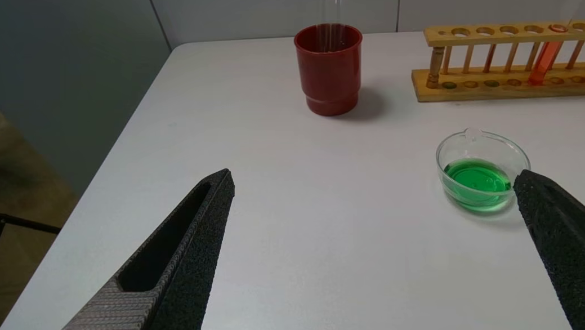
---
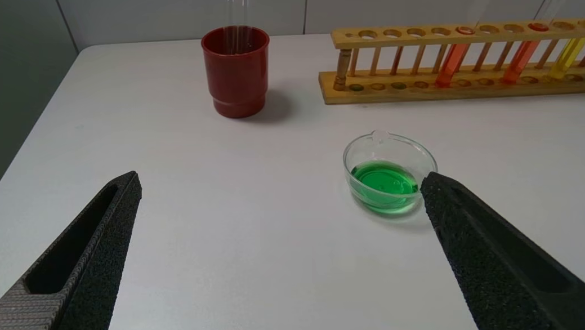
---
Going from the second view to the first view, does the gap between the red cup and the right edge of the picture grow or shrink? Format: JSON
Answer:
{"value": "shrink"}
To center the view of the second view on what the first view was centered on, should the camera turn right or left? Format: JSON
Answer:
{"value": "left"}
